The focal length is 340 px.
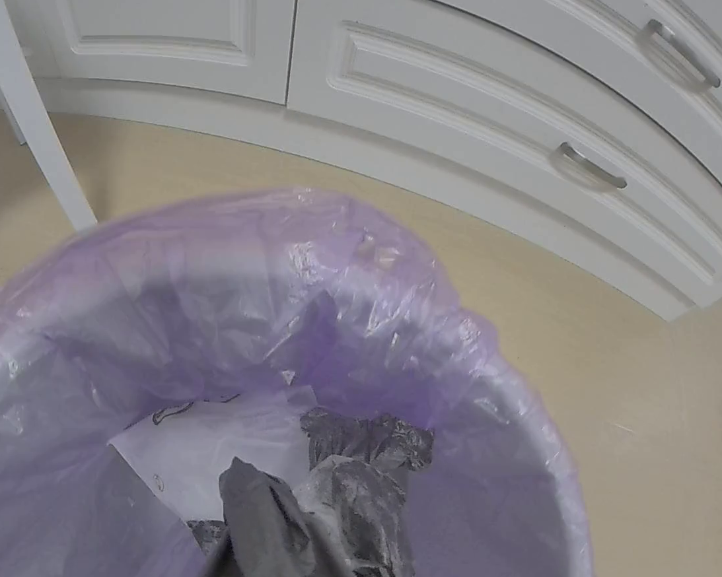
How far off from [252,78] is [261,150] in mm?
116

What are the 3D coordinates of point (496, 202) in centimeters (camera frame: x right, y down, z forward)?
(20.2, -12.7, 51.1)

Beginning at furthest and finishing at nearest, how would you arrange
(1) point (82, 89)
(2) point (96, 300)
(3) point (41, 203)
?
(1) point (82, 89) → (3) point (41, 203) → (2) point (96, 300)

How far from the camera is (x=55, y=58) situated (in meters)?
0.361

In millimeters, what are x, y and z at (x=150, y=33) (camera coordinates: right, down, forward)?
(-254, -360, 353)

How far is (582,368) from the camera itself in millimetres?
460

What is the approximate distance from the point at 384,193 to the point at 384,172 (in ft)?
0.098

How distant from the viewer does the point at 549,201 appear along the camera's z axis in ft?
1.572

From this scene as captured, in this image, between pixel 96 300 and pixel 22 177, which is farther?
pixel 22 177

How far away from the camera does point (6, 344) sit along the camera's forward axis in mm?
63

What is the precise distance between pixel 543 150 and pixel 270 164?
14.62 inches

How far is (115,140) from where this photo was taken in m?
0.449

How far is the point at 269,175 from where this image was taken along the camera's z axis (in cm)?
47.8

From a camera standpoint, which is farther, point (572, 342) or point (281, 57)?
point (572, 342)

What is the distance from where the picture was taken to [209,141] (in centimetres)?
49.0

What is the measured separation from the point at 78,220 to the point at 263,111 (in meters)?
0.296

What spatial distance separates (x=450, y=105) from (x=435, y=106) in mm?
18

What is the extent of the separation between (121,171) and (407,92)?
0.407m

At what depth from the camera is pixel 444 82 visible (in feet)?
1.269

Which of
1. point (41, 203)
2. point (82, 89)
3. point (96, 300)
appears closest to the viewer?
point (96, 300)

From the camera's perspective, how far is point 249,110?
0.456 meters

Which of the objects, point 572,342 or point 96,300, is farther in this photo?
point 572,342

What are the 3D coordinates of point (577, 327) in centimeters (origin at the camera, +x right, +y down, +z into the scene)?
(32.8, 4.8, 49.7)
